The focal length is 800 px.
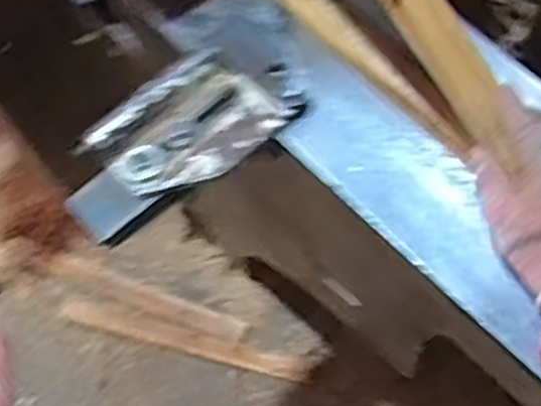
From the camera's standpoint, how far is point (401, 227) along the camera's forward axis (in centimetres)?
67.7

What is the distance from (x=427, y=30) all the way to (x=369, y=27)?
0.131 metres

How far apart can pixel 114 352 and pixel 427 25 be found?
1017 mm

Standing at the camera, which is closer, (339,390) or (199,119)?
(199,119)

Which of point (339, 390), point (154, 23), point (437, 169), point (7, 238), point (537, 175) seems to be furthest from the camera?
point (7, 238)

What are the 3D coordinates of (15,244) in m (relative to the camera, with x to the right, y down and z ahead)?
(-0.478, 0.079, 1.569)

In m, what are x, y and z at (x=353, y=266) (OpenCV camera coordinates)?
(0.091, 0.070, 0.873)

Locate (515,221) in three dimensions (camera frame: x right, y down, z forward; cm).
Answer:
(19.3, 1.4, 61.6)

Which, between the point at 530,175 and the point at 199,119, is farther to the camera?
the point at 199,119

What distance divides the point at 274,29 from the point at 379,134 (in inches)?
5.53

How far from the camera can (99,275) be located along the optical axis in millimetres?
1544

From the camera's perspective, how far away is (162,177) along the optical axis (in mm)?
725

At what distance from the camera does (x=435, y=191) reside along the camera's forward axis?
69.2 centimetres

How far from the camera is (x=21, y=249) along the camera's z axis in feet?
5.148

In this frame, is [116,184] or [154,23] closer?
[116,184]

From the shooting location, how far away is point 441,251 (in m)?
0.666

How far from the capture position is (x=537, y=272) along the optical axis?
2.046ft

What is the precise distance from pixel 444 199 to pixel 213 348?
2.724 ft

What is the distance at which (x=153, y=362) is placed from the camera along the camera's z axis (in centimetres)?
145.0

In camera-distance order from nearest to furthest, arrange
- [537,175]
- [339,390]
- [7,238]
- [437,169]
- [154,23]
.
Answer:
1. [537,175]
2. [437,169]
3. [154,23]
4. [339,390]
5. [7,238]

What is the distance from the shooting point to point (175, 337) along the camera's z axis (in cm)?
144.6

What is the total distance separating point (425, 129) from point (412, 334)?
0.786 ft

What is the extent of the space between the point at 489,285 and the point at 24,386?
1033mm
